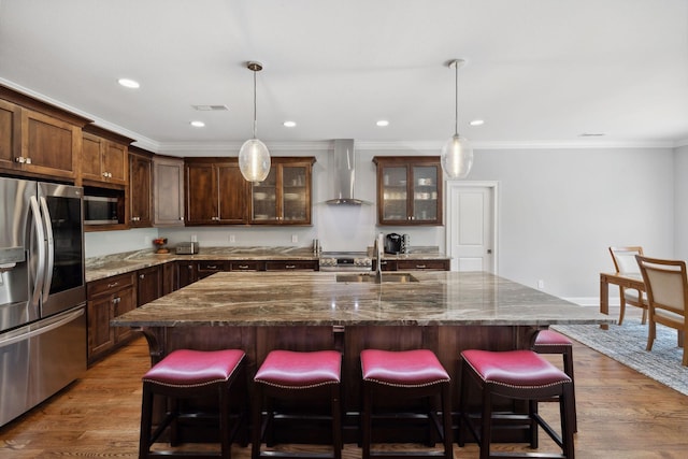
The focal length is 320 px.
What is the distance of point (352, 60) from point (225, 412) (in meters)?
2.39

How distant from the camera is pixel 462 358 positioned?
1.84 m

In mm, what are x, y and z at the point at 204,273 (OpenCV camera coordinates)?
(-1932, 612, 4477)

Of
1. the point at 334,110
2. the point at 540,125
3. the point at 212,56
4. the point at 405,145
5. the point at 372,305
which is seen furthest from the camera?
the point at 405,145

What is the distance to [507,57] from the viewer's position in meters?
2.37

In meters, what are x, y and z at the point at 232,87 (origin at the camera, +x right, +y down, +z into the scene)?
(-0.99, -1.26, 2.88)

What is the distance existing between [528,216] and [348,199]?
112 inches

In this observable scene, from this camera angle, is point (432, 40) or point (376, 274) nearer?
point (432, 40)

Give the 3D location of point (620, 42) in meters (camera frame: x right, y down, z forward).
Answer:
(1.87, -1.26, 2.18)

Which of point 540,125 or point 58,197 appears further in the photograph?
point 540,125

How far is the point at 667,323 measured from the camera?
3.17 meters

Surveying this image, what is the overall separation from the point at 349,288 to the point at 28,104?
9.19ft

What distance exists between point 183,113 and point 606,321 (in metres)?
4.07

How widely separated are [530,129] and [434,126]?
1.35 m

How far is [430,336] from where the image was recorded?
197cm

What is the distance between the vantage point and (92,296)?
297 centimetres

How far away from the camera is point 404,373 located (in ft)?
5.21

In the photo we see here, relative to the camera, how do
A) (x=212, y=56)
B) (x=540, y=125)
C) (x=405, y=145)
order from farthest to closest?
(x=405, y=145), (x=540, y=125), (x=212, y=56)

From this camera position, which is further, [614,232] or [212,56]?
[614,232]

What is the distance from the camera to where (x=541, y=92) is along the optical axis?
3.05 meters

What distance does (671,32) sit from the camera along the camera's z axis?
2.07m

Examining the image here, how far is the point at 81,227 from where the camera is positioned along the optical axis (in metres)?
2.75

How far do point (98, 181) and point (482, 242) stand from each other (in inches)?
201
